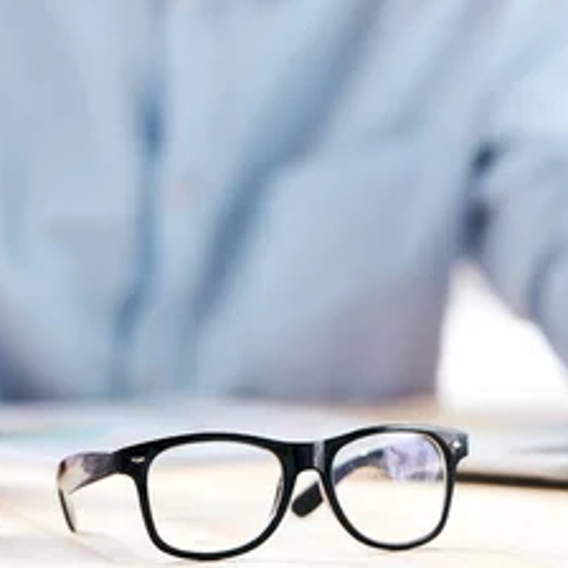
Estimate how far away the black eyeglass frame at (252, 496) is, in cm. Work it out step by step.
Opposite edges: (57, 496), (455, 483)
True size ≈ 16.2 cm
Size in the image = √((455 - 57)² + (496 - 483)²) = 398 px
Focal length ≈ 4040 px
Depth = focal length × true size / size in the image = 4040 × 16.2 / 398 = 164.4 cm
